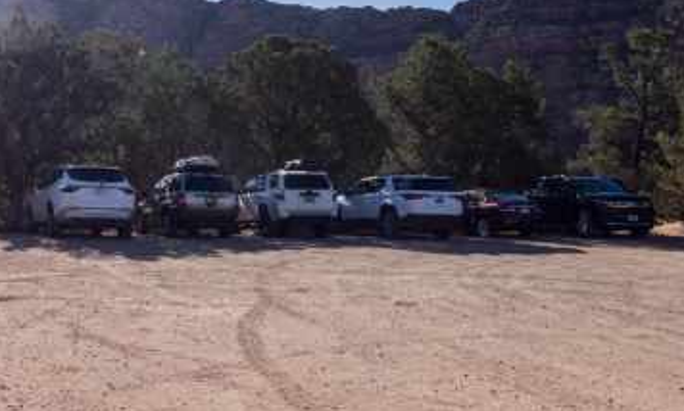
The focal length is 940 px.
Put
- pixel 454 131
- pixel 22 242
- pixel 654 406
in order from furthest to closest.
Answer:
1. pixel 454 131
2. pixel 22 242
3. pixel 654 406

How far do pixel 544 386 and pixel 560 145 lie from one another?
183ft

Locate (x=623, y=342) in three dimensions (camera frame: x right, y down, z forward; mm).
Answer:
(2701, 1330, 9442)

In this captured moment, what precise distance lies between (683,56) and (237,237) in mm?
45222

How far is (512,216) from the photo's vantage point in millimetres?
26727

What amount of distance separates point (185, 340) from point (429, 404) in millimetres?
3209

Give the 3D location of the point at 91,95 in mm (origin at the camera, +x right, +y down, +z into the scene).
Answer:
(-7962, -3520, 29221)

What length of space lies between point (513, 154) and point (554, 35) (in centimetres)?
4684

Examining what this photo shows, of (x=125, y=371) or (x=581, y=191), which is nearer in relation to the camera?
(x=125, y=371)

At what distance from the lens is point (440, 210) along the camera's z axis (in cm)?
2427

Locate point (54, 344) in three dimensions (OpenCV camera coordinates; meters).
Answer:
(-2.76, 1.34, 8.80)

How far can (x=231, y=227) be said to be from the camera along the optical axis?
24.9m

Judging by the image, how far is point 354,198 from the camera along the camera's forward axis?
26.5 meters

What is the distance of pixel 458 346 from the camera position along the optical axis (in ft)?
29.8

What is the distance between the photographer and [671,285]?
14440mm

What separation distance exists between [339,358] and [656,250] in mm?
15024

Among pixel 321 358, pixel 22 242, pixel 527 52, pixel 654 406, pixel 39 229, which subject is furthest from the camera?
pixel 527 52

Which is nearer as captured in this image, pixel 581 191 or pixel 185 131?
pixel 581 191

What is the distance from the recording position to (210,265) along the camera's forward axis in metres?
16.8

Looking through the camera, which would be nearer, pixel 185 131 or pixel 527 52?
pixel 185 131

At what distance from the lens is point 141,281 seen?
14.1 meters

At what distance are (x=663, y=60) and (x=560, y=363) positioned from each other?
117 feet

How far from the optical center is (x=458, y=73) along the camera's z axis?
35246 millimetres
